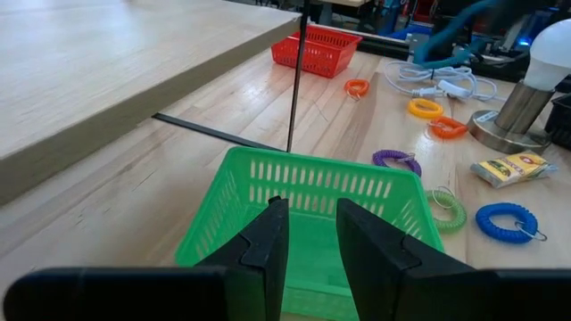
Operator: Of the blue coil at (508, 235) and the green basket at (260, 174), which would the gripper's fingertips have to travel a shorter distance to reach?
Robot: the green basket
Operator: Would going 6 inches forward take the gripper's fingertips beyond the yellow printed packet? Answer yes or no.
Robot: no
Operator: Should the yellow printed packet be slid right or left to be centred horizontally, assuming the camera doesn't move?
Robot: left
Operator: To get the yellow printed packet onto the blue coil, is the required image direction down or up?
Robot: down
